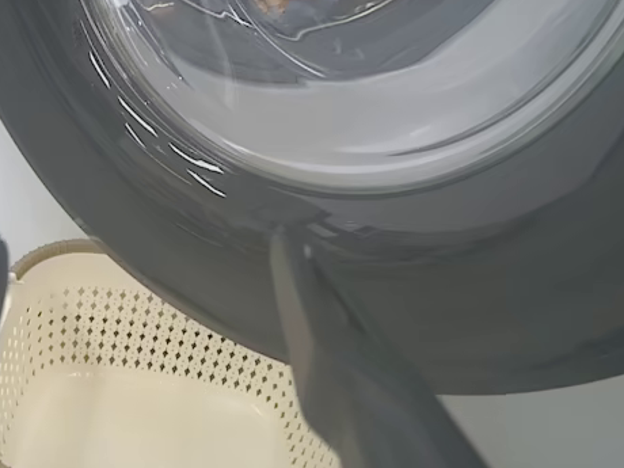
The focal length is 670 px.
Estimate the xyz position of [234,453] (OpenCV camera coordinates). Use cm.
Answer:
(-6.8, 18.5, 58.7)

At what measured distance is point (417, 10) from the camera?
0.477m

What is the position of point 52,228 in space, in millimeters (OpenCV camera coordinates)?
(-212, 0, 522)

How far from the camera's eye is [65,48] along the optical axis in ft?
1.256

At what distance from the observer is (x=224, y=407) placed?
61.5 cm

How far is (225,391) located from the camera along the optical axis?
2.028ft

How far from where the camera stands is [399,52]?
1.590ft

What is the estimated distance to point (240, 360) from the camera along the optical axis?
60.2 centimetres

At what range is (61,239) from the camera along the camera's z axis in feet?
1.736

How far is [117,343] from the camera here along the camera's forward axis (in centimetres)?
57.8

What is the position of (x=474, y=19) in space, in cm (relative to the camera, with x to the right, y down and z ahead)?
(11.1, -14.7, 47.0)

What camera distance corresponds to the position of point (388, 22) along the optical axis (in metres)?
0.479
